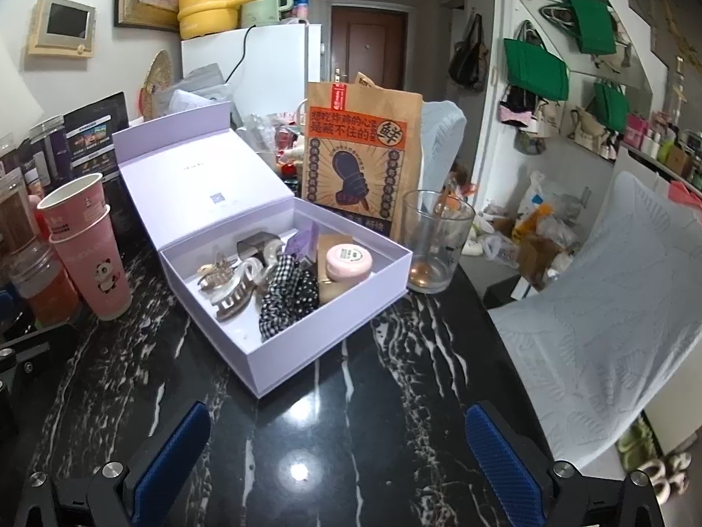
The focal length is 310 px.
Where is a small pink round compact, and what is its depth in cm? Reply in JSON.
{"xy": [348, 264], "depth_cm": 31.7}
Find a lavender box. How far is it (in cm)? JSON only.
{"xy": [202, 191], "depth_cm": 40.5}
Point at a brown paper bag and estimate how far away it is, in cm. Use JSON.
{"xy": [363, 133], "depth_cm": 35.9}
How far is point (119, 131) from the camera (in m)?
0.358
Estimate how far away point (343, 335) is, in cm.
32.4
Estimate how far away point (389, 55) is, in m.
2.865
